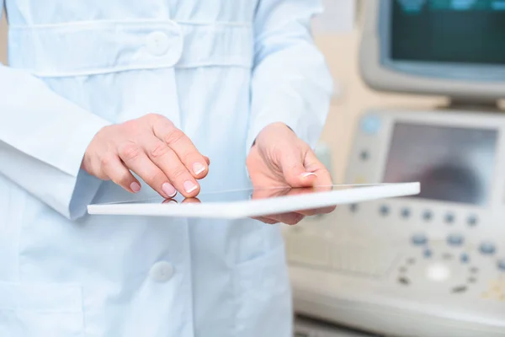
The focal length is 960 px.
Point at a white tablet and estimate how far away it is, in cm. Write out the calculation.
Position in the image: (257, 200)
Endpoints: (87, 211), (418, 190)
Size in pixels = √((418 - 87)² + (211 - 190)²) = 332 px
Actual size ≈ 27.4 cm
Depth = focal length · actual size / size in pixels = 960 · 27.4 / 332 = 79.2 cm
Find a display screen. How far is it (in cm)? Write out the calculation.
Position in the image: (443, 161)
Endpoints: (389, 151), (493, 170)
Size in pixels = √((493 - 389)² + (170 - 151)²) = 106 px
Actual size ≈ 15.3 cm
Depth = focal length · actual size / size in pixels = 960 · 15.3 / 106 = 138.6 cm
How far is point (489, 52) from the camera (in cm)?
139.9
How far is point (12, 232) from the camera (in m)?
0.980
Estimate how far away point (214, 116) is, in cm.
104.3
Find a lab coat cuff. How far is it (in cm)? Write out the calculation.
Position in the image: (80, 175)
Endpoints: (77, 218), (93, 115)
Size in pixels = √((93 - 77)² + (218 - 115)²) = 104 px
Actual size ≈ 10.6 cm
Depth = focal length · actual size / size in pixels = 960 · 10.6 / 104 = 97.8 cm
